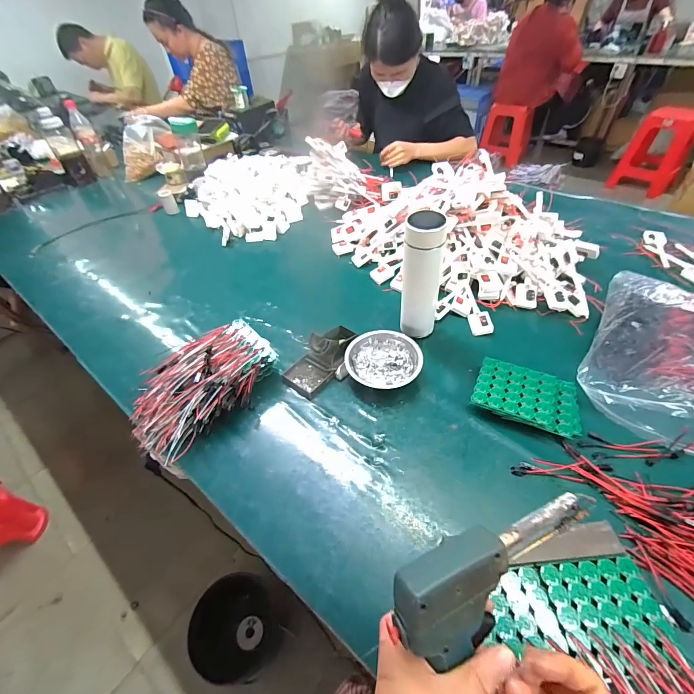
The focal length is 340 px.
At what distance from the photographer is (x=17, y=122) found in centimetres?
164.4

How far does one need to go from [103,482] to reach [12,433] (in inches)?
31.11

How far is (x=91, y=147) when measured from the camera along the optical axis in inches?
49.99

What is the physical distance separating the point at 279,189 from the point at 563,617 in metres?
1.185

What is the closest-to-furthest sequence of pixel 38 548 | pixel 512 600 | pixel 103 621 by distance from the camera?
pixel 512 600 < pixel 103 621 < pixel 38 548

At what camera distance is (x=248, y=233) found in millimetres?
953

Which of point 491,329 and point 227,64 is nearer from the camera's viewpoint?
point 491,329

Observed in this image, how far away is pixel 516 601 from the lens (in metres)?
0.369

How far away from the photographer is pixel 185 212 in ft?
3.652

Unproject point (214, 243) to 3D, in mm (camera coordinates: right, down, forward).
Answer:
(-385, -301, 985)

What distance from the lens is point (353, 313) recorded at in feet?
2.401

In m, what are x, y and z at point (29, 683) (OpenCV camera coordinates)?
(-0.887, 0.940, 0.950)

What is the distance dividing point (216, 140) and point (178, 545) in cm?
141.6

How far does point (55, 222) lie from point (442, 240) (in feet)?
4.637

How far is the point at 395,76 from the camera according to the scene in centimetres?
112.9

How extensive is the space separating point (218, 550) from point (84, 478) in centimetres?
59.1

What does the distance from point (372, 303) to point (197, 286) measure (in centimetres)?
44.4

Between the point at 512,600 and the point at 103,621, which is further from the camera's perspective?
the point at 103,621

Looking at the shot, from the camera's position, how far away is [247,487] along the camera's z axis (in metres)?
0.476

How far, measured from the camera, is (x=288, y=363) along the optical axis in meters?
0.635

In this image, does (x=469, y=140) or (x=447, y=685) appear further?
(x=469, y=140)

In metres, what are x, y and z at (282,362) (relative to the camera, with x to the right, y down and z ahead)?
(-0.121, 0.029, 0.635)

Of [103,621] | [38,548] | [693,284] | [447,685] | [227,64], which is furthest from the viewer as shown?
[227,64]
